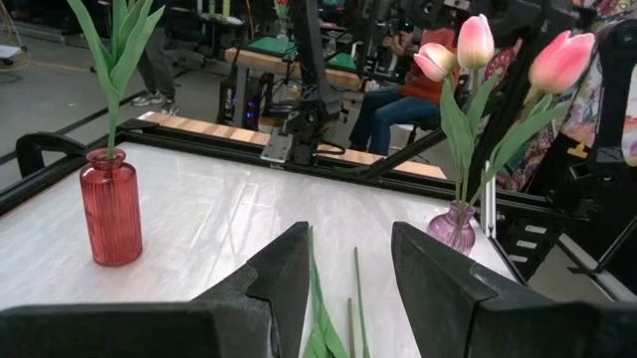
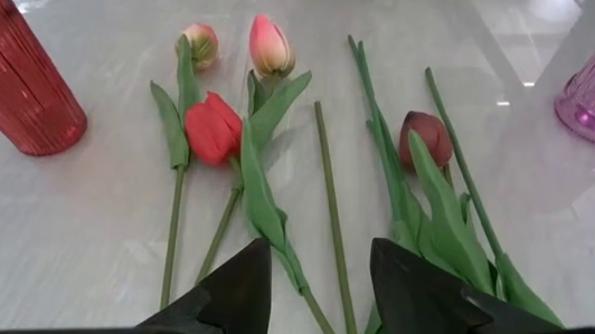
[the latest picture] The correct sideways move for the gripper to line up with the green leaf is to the left.
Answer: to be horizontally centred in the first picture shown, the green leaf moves left.
